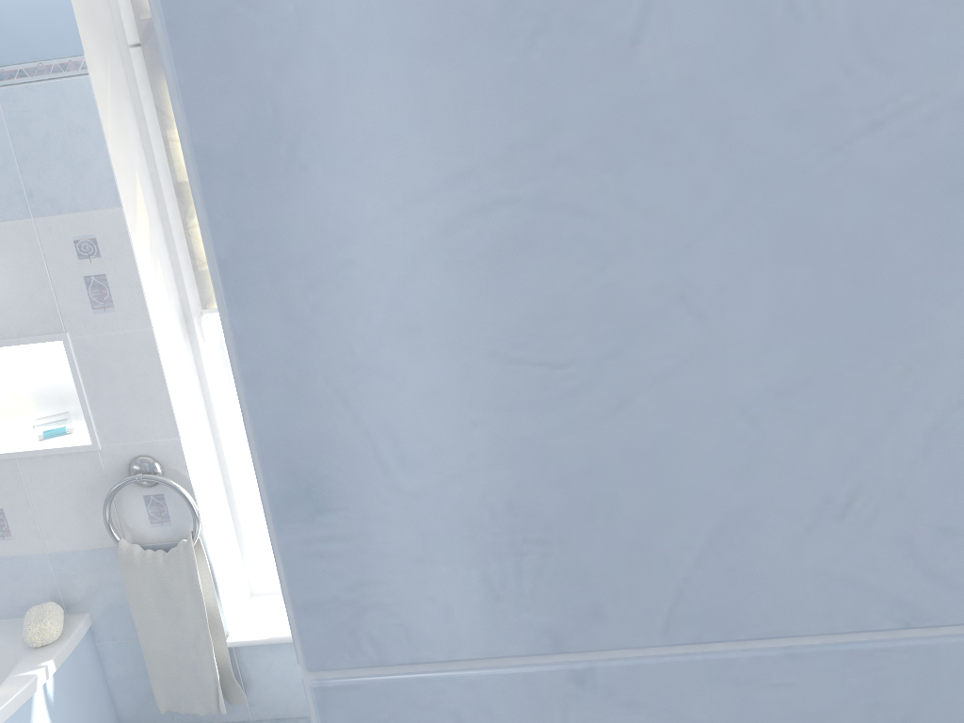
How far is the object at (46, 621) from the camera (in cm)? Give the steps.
Edge pixels: (43, 603), (43, 646)
True span ≈ 13.0 cm
Span in pixels = 646 − 603 = 43 px
Focal length ≈ 830 px
Distance = focal length × true span / span in pixels = 830 × 13.0 / 43 = 250.9 cm
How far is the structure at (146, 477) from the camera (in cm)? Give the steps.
Edge pixels: (103, 509), (198, 509)
True span ≈ 28.2 cm
Span in pixels = 198 − 103 = 95 px
Distance = focal length × true span / span in pixels = 830 × 28.2 / 95 = 246.4 cm
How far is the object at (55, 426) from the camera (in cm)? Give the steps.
Edge pixels: (35, 430), (71, 422)
True span ≈ 11.4 cm
Span in pixels = √((71 − 35)² + (430 − 422)²) = 37 px
Distance = focal length × true span / span in pixels = 830 × 11.4 / 37 = 255.7 cm
